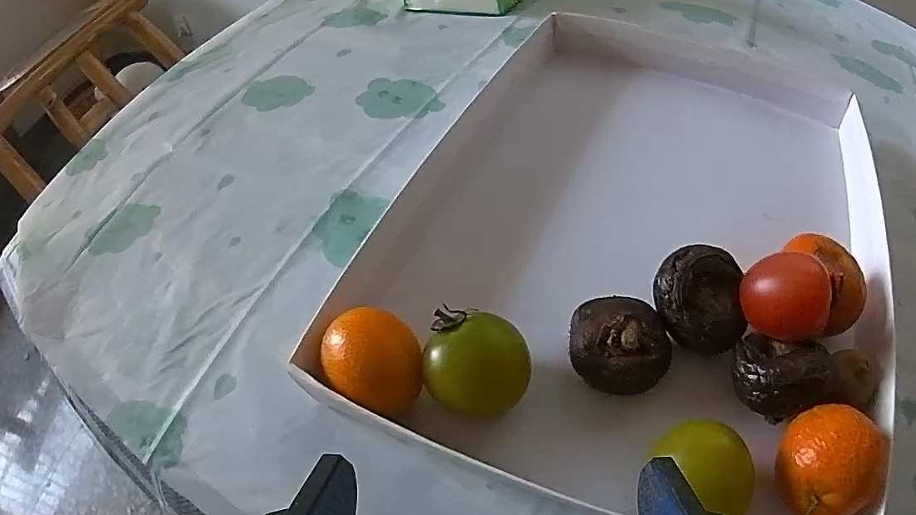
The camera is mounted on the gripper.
### Which edge should a side-to-side scan start from, right or left, if the dark brown fruit at <619, 341> is meant to come after the green tomato at <475, 356>?
left

### Suppose a hand passes sideways just in front of the lens, blocking the dark brown fruit at <619, 341> later than the green tomato at <475, 356>. From which side, left or right, did it enter?
left

### If the photo were mistakenly rotated 180 degrees and then flipped left-to-right, which side of centre would the white tray at <614, 146> be on, left or right?
right

